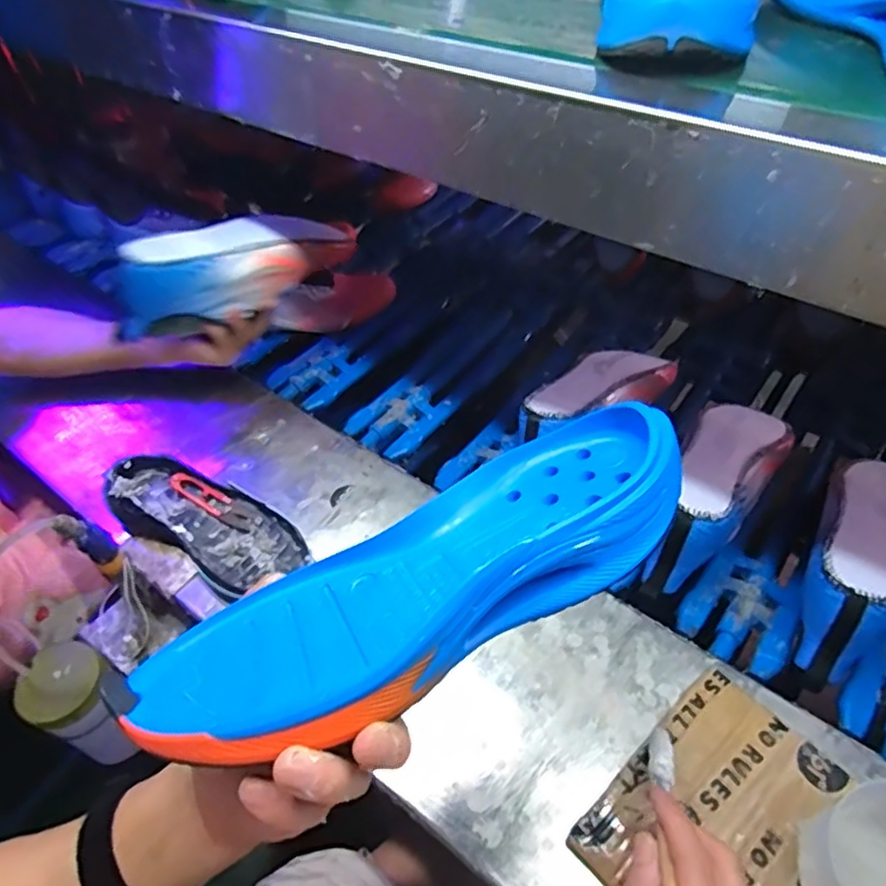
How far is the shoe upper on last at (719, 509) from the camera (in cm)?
61.8
